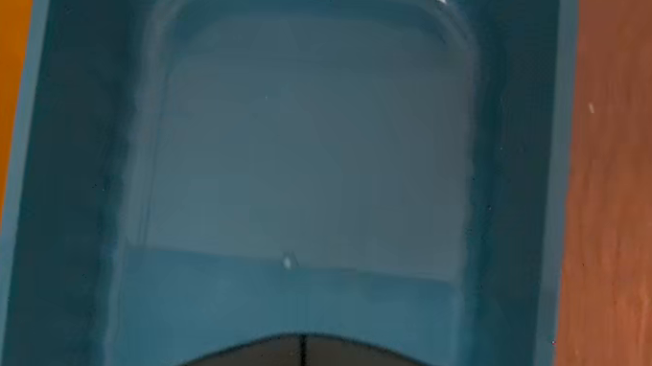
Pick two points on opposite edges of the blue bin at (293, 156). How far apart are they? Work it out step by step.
Actual size ≈ 16.4 cm
Edge pixels: (5, 213), (560, 256)
Size in pixels = sqrt((560 - 5)^2 + (256 - 213)^2) = 557 px
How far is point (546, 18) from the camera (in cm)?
19.5
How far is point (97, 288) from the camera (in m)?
0.246
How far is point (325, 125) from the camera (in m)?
0.252
